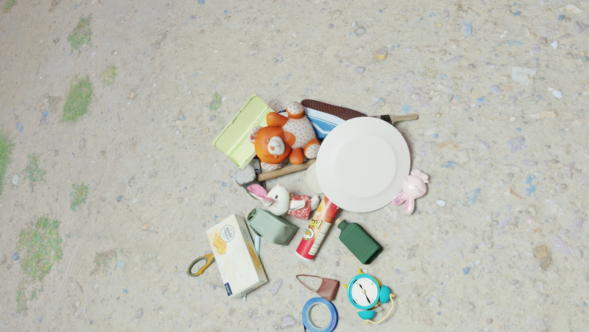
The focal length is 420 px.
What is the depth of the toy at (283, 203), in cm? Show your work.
Edge pixels: (247, 187), (316, 208)
Actual size across the line of sight: about 19.4 cm
Size in the image = sqrt((316 - 247)^2 + (208 - 187)^2) = 72 px
Distance = focal length * actual size / size in the image = 420 * 19.4 / 72 = 113.2 cm
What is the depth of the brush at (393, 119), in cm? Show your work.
Edge pixels: (373, 117), (418, 115)
Actual size across the line of sight: about 11.8 cm
Size in the image = sqrt((418 - 373)^2 + (117 - 115)^2) = 45 px
Distance = focal length * actual size / size in the image = 420 * 11.8 / 45 = 110.1 cm
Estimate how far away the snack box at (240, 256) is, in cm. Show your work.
Edge pixels: (221, 220), (250, 292)
Actual size across the line of sight: about 21.4 cm
Size in the image = sqrt((250 - 221)^2 + (292 - 220)^2) = 78 px
Distance = focal length * actual size / size in the image = 420 * 21.4 / 78 = 115.2 cm
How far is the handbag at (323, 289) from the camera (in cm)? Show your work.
Edge pixels: (295, 276), (339, 287)
Actual size across the line of sight: about 11.6 cm
Size in the image = sqrt((339 - 295)^2 + (287 - 276)^2) = 45 px
Distance = focal length * actual size / size in the image = 420 * 11.6 / 45 = 108.3 cm
